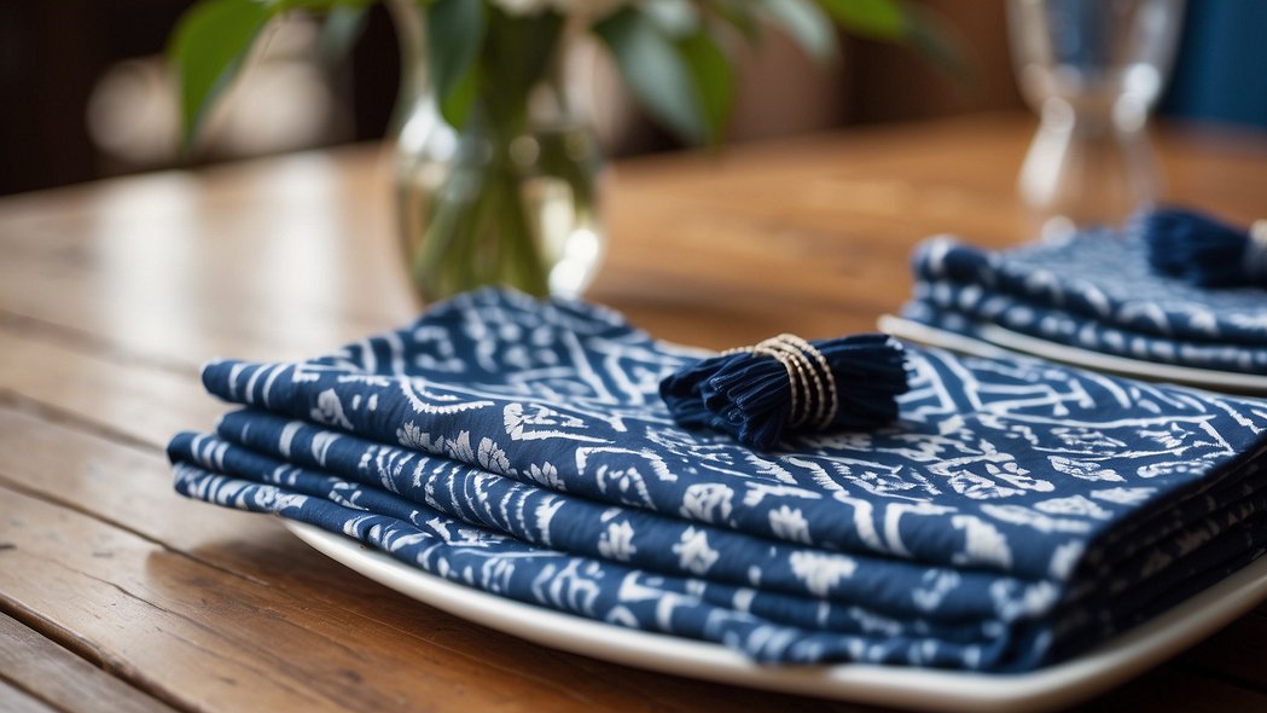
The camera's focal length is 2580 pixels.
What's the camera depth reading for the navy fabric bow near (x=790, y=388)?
Its depth is about 26.4 inches.
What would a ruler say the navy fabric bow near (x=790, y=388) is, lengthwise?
Around 2.5 inches, longest side.
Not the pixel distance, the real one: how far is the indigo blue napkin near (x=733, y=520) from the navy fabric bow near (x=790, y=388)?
Around 2.7 inches, point to point.
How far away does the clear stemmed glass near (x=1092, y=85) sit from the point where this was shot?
Somewhere near 43.8 inches.
